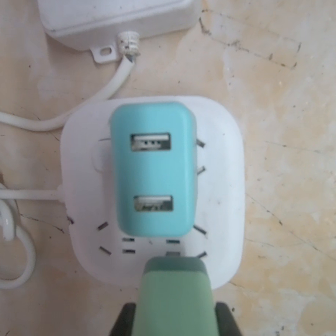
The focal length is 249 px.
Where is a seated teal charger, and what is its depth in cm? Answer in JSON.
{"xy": [153, 173], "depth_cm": 7.7}
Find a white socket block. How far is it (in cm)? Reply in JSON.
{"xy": [221, 173], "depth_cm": 12.0}
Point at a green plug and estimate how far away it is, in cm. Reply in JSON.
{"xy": [174, 284], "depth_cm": 8.6}
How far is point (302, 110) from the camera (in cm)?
13.5
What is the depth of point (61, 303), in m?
0.192
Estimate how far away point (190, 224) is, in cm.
8.0
